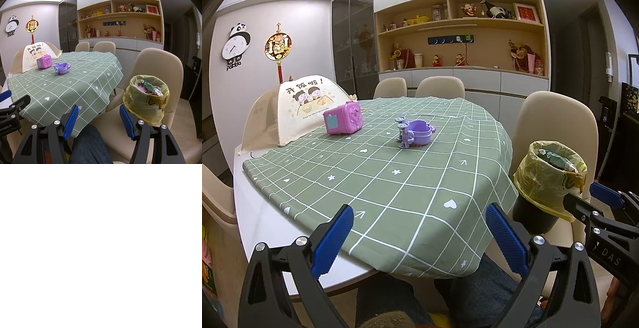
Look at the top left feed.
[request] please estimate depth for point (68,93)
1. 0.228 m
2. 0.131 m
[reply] 1
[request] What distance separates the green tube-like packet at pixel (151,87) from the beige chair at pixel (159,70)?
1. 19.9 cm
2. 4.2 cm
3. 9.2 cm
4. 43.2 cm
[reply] 1
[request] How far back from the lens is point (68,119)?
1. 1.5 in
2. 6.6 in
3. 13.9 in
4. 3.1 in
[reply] 4
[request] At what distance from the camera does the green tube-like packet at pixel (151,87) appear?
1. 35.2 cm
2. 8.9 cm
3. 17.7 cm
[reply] 1
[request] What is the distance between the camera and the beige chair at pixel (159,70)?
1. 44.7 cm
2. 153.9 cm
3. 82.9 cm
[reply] 1
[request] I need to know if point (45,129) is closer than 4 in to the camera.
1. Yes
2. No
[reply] 1
